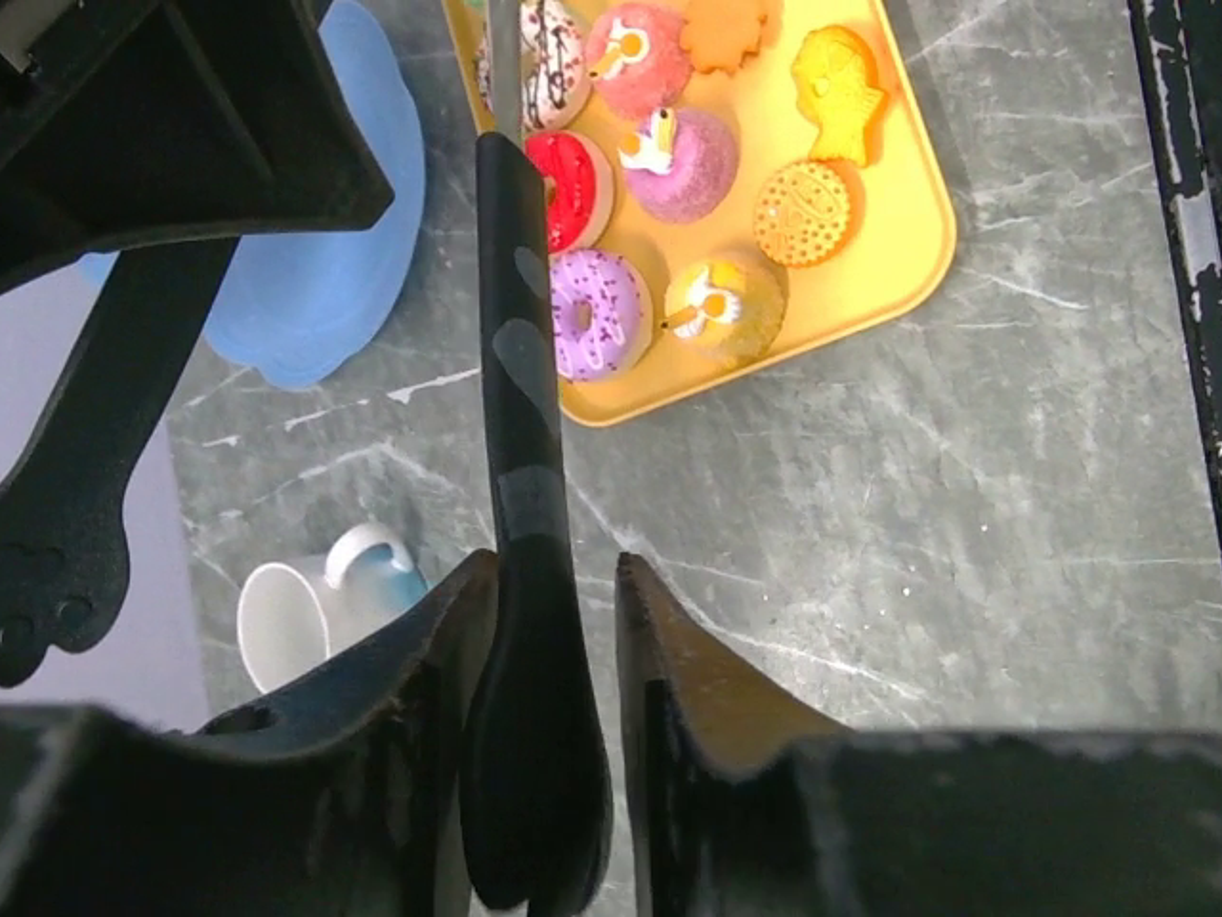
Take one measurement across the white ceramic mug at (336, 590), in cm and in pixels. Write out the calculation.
Actual span ≈ 12.0 cm
Edge pixels: (239, 643), (408, 551)
Span in pixels = √((408 - 239)² + (643 - 551)²) = 192 px
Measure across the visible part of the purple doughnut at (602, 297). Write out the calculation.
Actual span ≈ 6.2 cm
Edge pixels: (596, 251), (607, 375)
Span in pixels = √((607 - 596)² + (375 - 251)²) = 124 px
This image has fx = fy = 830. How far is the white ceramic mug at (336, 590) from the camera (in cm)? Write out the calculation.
Depth = focal length × actual span / span in pixels = 830 × 12.0 / 192 = 51.9 cm
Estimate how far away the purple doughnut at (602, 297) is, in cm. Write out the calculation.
Depth = focal length × actual span / span in pixels = 830 × 6.2 / 124 = 41.5 cm
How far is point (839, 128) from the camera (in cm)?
36.2
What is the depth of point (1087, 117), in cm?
32.4
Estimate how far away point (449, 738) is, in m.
0.095
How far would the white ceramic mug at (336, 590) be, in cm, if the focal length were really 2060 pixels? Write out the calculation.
Depth = focal length × actual span / span in pixels = 2060 × 12.0 / 192 = 128.8 cm
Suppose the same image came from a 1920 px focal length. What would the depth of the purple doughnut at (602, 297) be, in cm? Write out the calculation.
Depth = focal length × actual span / span in pixels = 1920 × 6.2 / 124 = 96.0 cm
